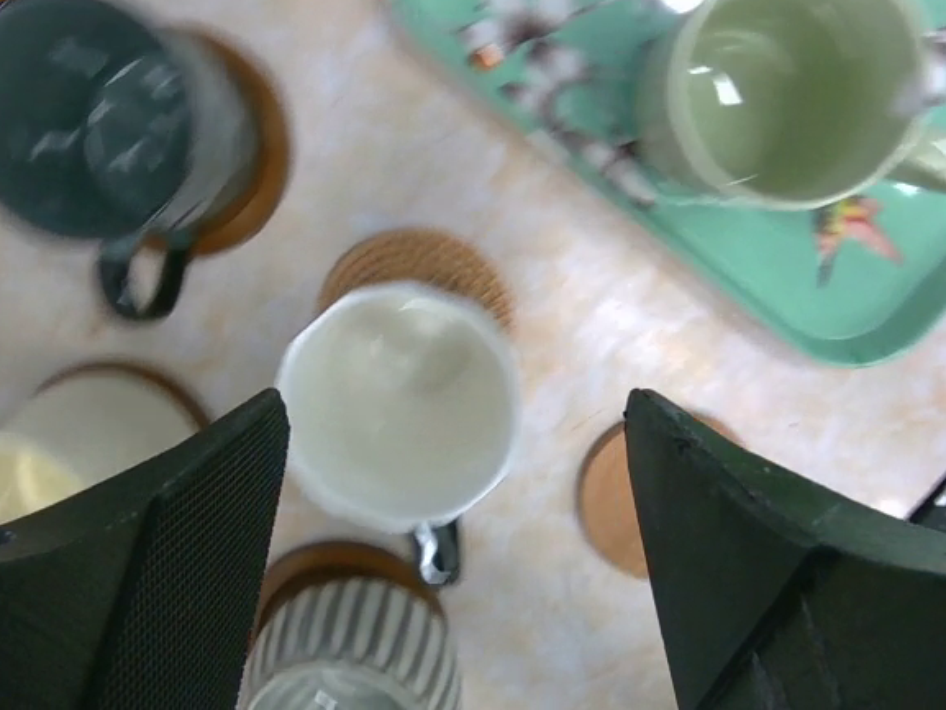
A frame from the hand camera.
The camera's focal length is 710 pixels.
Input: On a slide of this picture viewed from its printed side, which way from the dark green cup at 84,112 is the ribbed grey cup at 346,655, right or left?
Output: Right
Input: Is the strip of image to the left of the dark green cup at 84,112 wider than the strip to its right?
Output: No
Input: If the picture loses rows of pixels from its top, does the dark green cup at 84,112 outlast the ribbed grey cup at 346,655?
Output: No
